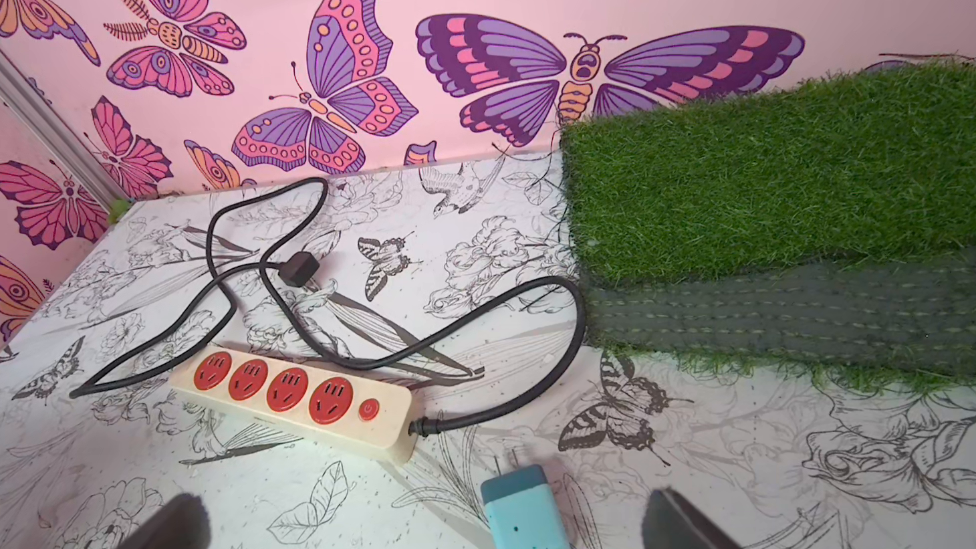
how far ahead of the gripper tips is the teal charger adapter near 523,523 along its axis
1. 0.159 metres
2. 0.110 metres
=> 2. 0.110 metres
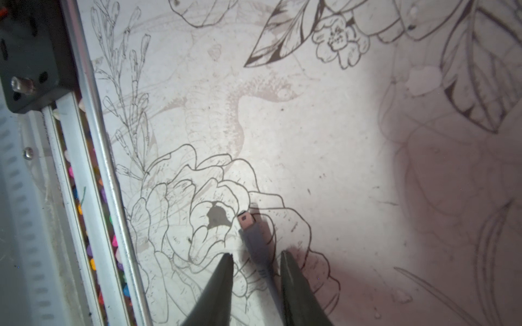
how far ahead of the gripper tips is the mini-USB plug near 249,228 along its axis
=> 0.009 metres
